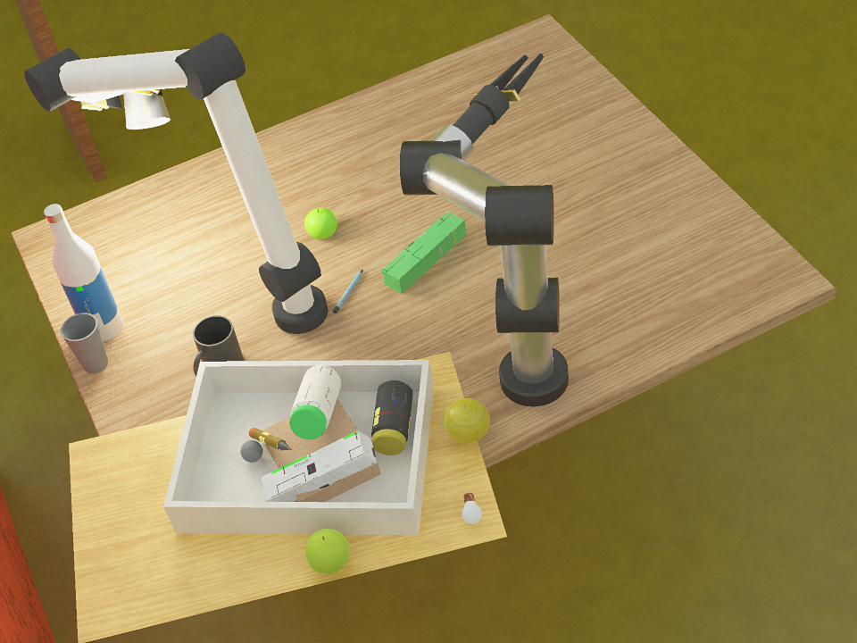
The distance from the camera to the jar at (314,402) is two hundred eighteen centimetres.
The camera sees the marker at (269,439) at a depth of two hundred twenty-one centimetres.
Along the camera's viewing axis, the surface at (196,380) is two hundred thirty-one centimetres out.
In camera coordinates, the surface at (537,244) has a depth of two hundred two centimetres.
Along the camera's viewing axis, the surface at (108,313) is two hundred forty-seven centimetres out.
The direct distance between the marker at (269,439) and the jar at (314,402) works out to ten centimetres.
